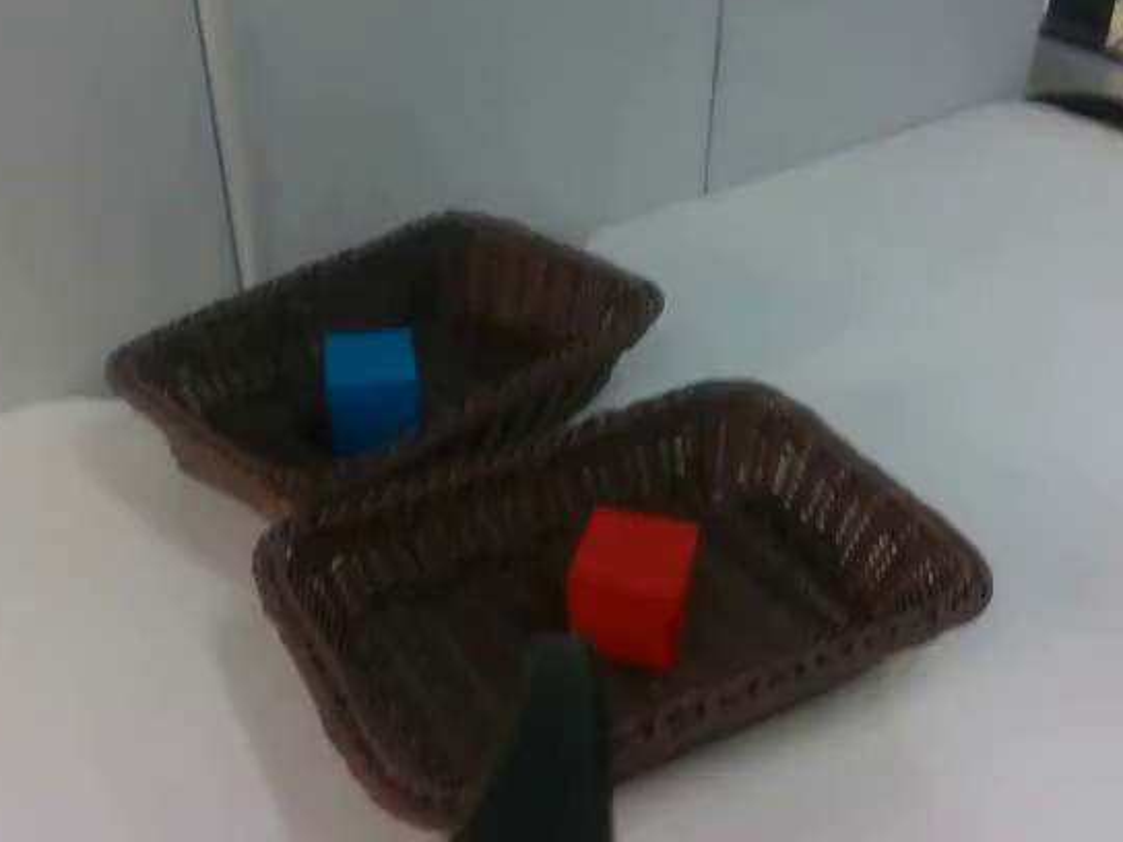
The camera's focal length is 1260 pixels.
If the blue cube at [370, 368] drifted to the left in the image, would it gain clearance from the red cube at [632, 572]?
Yes.
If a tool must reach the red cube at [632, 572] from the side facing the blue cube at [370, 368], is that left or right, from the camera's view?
Left.
